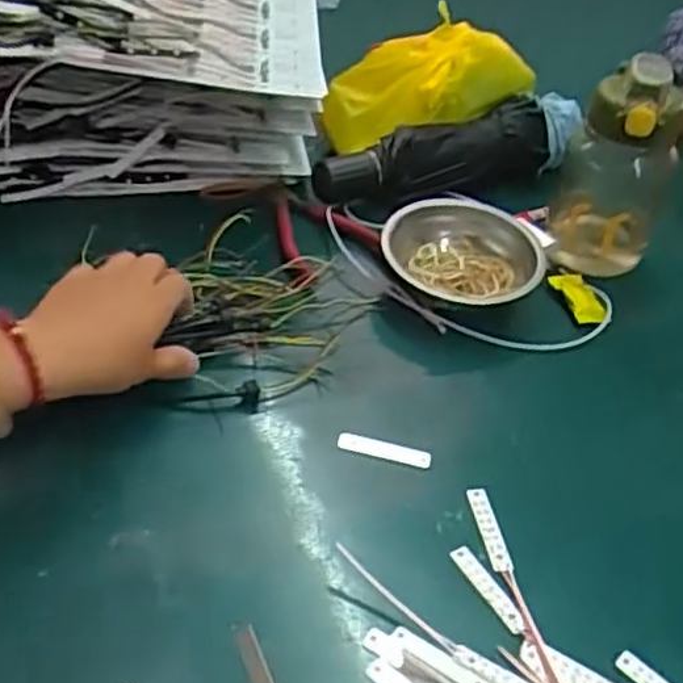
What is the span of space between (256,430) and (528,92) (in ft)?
1.406

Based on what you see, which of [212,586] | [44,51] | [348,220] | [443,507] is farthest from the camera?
[348,220]

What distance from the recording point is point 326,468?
0.513 meters

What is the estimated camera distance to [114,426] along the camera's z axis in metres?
0.527

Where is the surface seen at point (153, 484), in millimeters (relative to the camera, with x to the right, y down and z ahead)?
(-112, 85, 489)

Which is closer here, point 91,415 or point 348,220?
point 91,415

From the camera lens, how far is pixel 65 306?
0.486m

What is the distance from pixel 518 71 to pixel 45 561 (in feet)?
1.880

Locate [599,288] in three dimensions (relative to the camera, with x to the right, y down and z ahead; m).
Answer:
(0.211, -0.043, 0.668)

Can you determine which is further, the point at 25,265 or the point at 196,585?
the point at 25,265

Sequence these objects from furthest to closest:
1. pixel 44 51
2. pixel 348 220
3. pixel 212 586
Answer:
1. pixel 348 220
2. pixel 44 51
3. pixel 212 586

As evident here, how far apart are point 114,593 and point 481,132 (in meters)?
0.510

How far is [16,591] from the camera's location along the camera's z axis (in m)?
0.434

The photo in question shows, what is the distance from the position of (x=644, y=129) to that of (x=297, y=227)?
29.6 cm

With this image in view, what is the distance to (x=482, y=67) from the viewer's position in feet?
2.427

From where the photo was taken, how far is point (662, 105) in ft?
1.926

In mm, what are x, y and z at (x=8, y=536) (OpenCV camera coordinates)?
(-188, 110, 464)

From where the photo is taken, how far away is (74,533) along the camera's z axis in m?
0.463

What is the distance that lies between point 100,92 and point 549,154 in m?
0.401

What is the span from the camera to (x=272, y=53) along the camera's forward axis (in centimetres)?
66.4

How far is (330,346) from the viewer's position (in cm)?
59.8

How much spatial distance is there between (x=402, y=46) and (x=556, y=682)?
1.822ft

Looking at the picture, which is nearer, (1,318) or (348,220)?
(1,318)
